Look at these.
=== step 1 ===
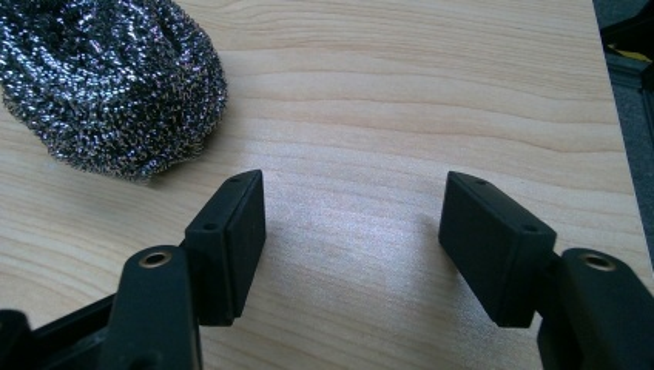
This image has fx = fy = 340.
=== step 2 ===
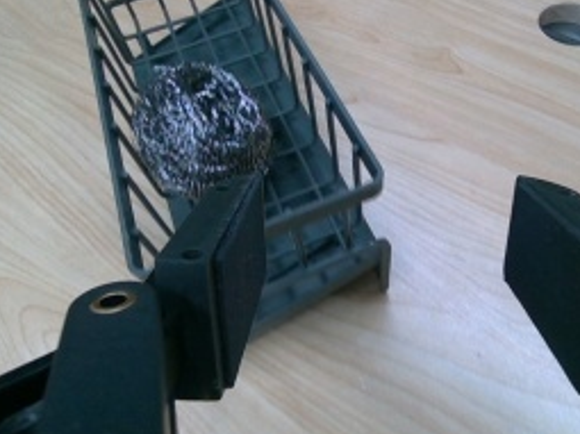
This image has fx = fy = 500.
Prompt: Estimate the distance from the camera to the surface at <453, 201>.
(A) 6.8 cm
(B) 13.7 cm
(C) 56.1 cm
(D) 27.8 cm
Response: (D) 27.8 cm

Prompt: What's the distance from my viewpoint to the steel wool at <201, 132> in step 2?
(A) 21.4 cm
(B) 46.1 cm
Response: (A) 21.4 cm

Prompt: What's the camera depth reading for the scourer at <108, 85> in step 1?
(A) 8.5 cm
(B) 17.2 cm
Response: (A) 8.5 cm

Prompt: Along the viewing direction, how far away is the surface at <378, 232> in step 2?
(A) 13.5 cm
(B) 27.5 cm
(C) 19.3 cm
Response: (B) 27.5 cm

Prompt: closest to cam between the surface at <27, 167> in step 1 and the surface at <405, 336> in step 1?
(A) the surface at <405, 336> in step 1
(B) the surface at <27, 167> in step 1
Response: (A) the surface at <405, 336> in step 1

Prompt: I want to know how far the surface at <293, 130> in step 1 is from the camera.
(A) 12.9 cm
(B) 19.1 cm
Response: (A) 12.9 cm

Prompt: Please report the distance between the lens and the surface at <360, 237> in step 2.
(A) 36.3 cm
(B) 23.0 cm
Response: (B) 23.0 cm

